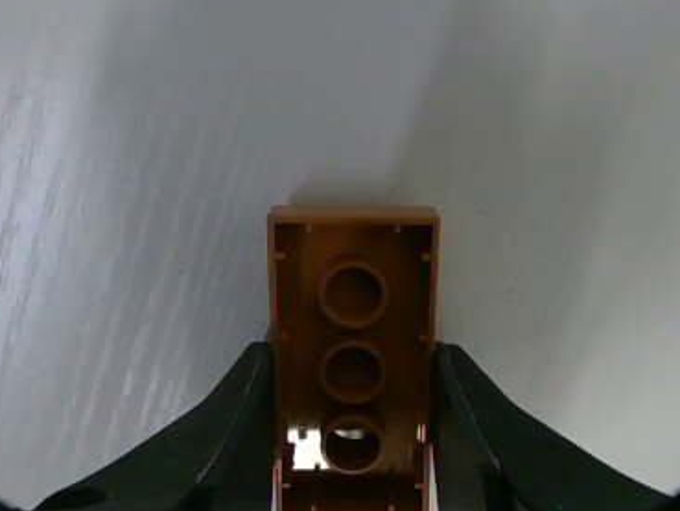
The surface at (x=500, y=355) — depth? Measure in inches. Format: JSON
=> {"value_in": 5.8}
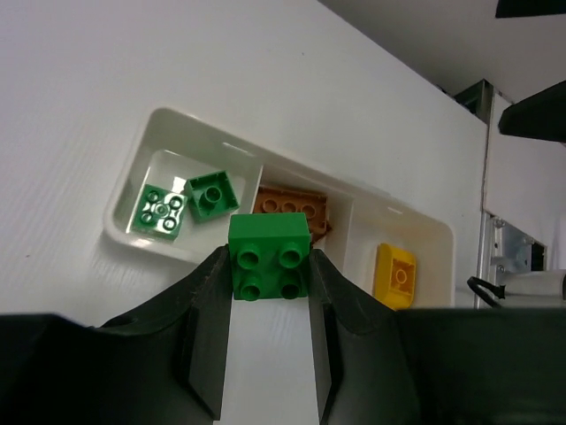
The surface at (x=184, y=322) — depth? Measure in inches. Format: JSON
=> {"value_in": 2.9}
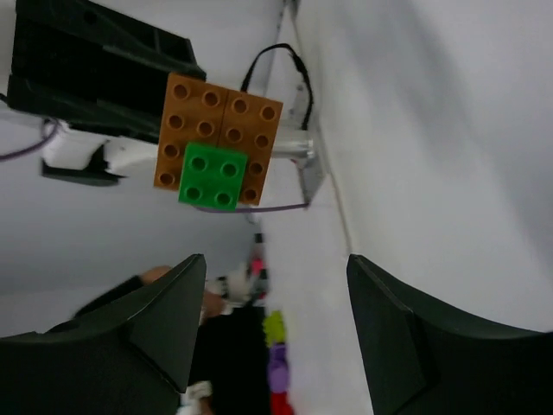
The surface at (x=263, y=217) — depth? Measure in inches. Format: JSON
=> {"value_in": 37.6}
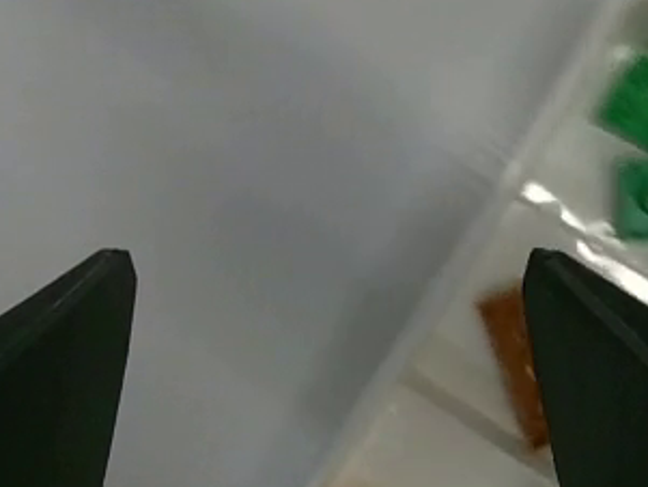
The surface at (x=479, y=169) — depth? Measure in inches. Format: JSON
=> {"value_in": 14.4}
